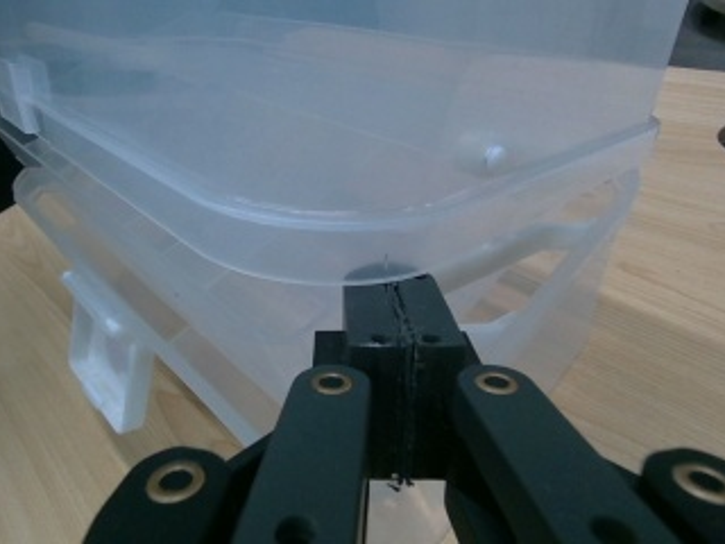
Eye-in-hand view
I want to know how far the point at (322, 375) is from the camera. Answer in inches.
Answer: It's 3.1 inches away.
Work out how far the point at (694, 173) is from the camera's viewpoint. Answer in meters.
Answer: 0.335 meters from the camera.
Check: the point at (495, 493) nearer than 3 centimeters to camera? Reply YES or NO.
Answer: NO.
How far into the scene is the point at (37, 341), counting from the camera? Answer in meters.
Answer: The depth is 0.350 meters.
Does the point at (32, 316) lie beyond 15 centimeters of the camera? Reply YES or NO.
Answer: YES.
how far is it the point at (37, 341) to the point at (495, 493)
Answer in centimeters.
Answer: roughly 38.5 centimeters
